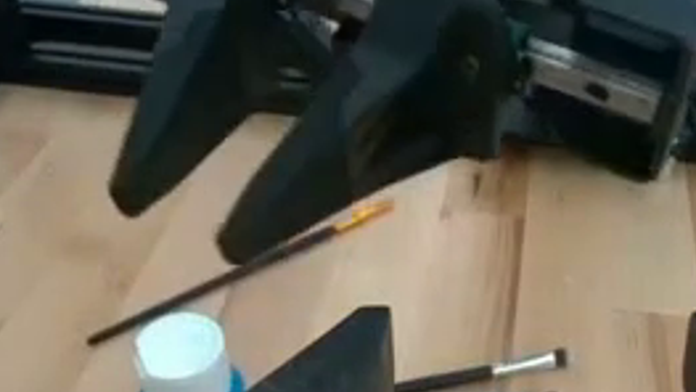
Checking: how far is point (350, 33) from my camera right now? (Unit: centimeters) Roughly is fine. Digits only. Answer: 25
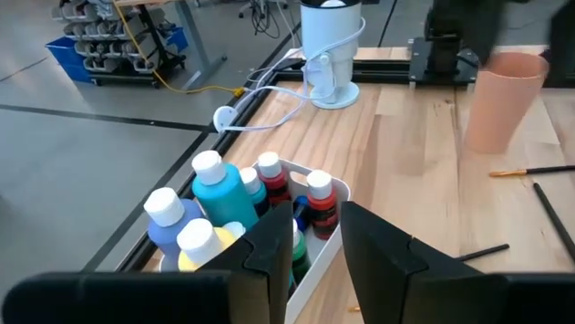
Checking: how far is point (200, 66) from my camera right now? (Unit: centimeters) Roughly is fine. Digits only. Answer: 286
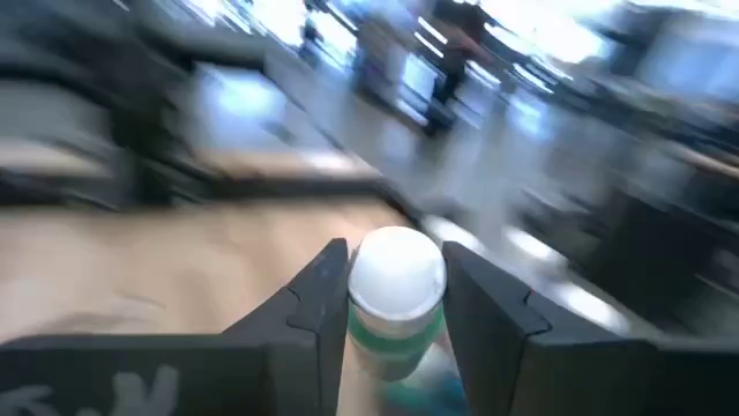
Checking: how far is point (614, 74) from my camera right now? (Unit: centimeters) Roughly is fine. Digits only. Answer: 220
